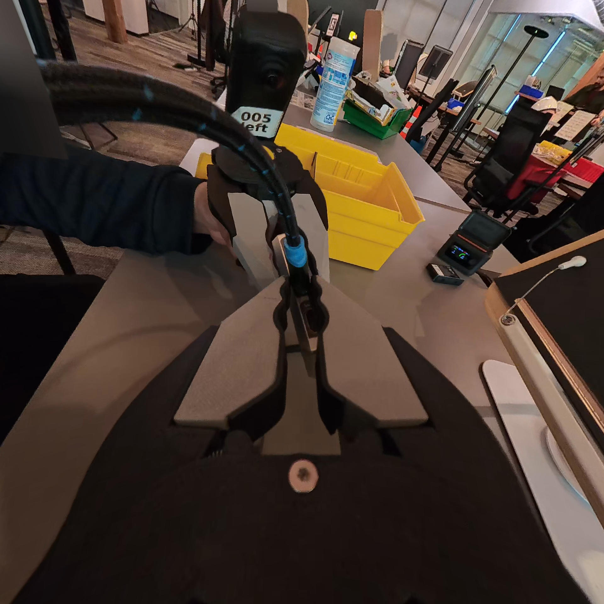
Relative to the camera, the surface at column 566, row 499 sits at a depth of 24.1cm.
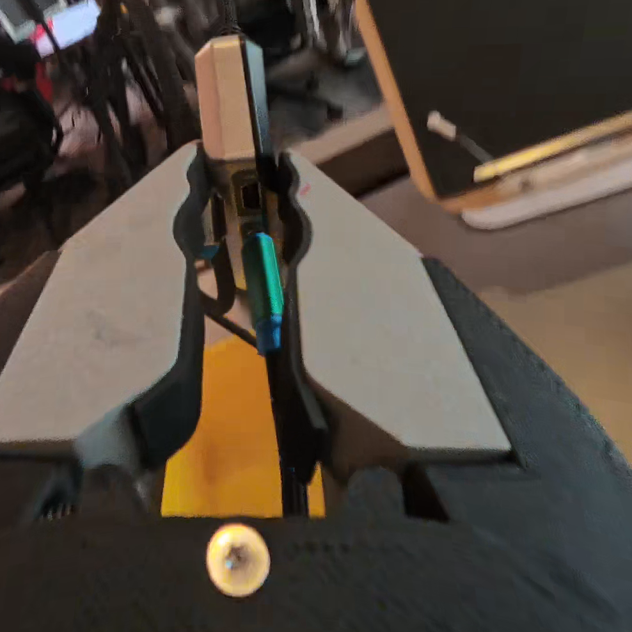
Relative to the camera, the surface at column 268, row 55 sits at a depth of 197.5cm.
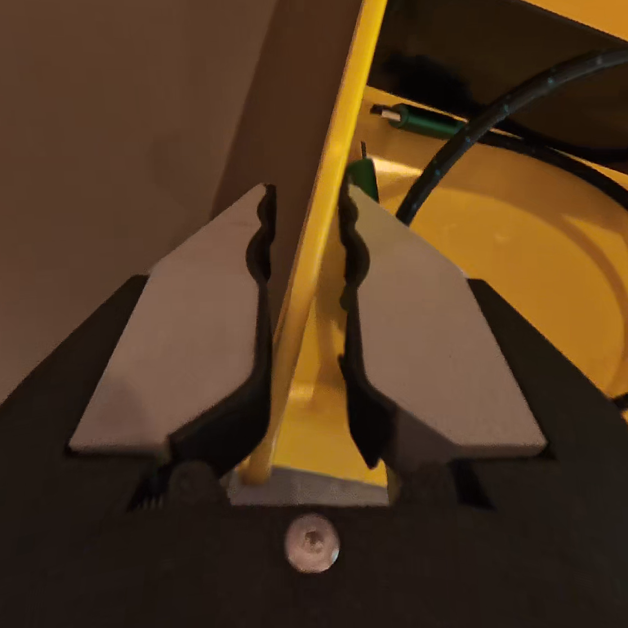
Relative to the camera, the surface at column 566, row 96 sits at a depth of 16.4cm.
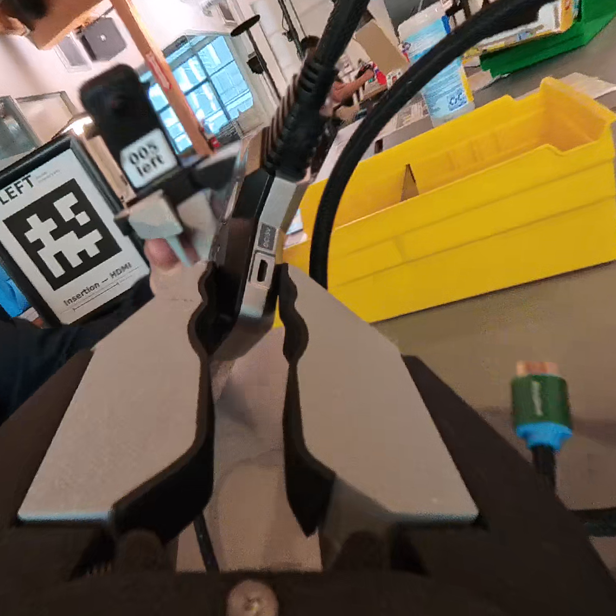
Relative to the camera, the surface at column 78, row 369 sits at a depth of 8.3cm.
